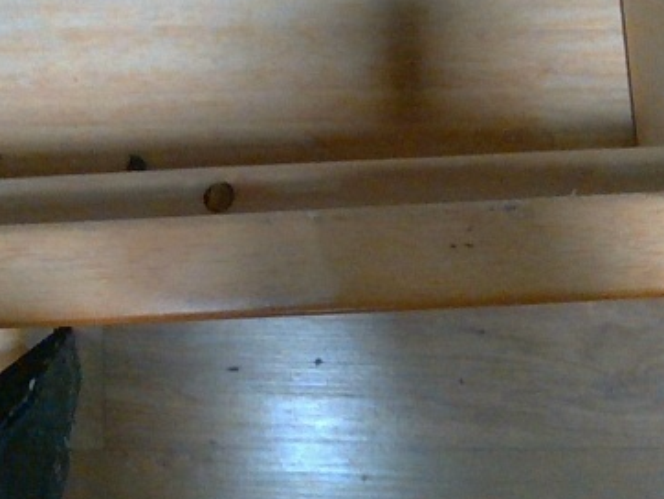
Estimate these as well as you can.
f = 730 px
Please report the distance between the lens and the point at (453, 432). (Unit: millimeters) 488 millimeters
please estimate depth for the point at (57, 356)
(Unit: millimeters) 94 millimeters
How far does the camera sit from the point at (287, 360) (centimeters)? 49.0 centimeters
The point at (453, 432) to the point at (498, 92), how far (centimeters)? 33.0 centimeters
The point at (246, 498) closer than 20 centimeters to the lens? Nope
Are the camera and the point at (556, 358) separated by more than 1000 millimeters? Nope
